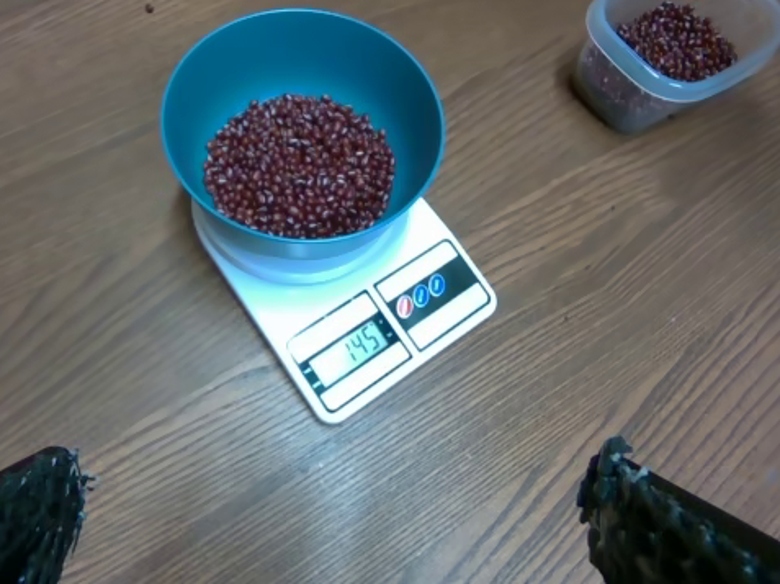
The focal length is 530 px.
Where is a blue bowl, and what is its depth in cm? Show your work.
Location: (314, 53)
Edges: (223, 26), (383, 228)
Span in the image = √((383 - 223)² + (228 - 26)²) = 258 px
Actual span ≈ 16.1 cm
Depth = focal length × actual span / span in the image = 530 × 16.1 / 258 = 33.1 cm
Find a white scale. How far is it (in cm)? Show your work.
Location: (358, 313)
Edges: (255, 320), (428, 205)
Span in the image = √((428 - 255)² + (320 - 205)²) = 208 px
Actual span ≈ 14.9 cm
Depth = focal length × actual span / span in the image = 530 × 14.9 / 208 = 38.0 cm
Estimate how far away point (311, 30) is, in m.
0.346
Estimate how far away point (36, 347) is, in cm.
34.8
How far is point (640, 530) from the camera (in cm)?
8.2
